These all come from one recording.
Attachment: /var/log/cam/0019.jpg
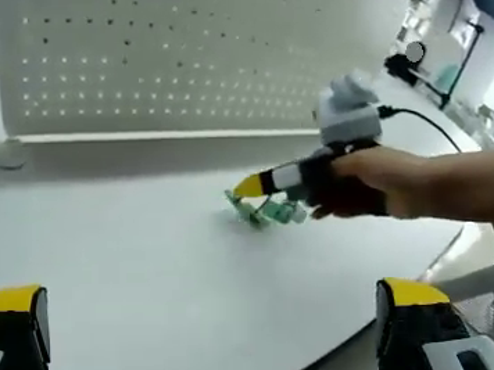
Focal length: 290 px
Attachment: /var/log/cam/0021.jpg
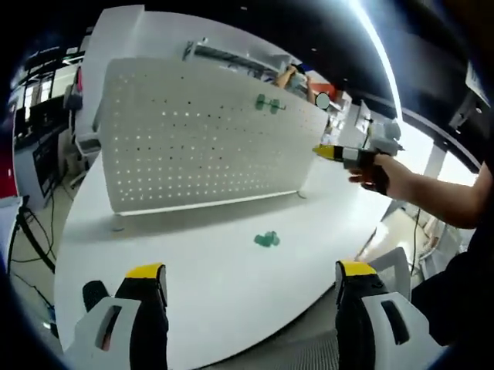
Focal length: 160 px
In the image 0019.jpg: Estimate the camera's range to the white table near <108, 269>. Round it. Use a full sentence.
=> The z-distance from the camera to the white table near <108, 269> is 27 cm.
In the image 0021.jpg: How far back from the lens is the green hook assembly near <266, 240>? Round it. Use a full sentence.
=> Seen from the camera, the green hook assembly near <266, 240> lies at a depth of 40 cm.
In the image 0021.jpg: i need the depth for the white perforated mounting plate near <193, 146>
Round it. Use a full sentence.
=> Looking through the camera, the white perforated mounting plate near <193, 146> is about 36 cm away.
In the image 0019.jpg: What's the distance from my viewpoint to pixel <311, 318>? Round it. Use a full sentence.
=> Pixel <311, 318> lies at roughly 32 cm from the camera.
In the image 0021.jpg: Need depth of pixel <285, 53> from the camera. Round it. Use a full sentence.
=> The picture puts pixel <285, 53> at a depth of 256 cm.
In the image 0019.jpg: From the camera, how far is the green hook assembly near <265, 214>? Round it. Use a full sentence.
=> Looking through the camera, the green hook assembly near <265, 214> is about 41 cm away.
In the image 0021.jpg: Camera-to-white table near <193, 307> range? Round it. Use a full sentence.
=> The white table near <193, 307> sits 22 cm from the camera.
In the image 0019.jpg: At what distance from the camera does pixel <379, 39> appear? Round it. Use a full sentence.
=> Looking through the camera, pixel <379, 39> is about 52 cm away.
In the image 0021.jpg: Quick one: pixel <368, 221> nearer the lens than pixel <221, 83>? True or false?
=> false
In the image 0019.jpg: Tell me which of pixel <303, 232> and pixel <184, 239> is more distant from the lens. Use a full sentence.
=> Of the two, pixel <303, 232> and pixel <184, 239>, the farther is pixel <303, 232>.
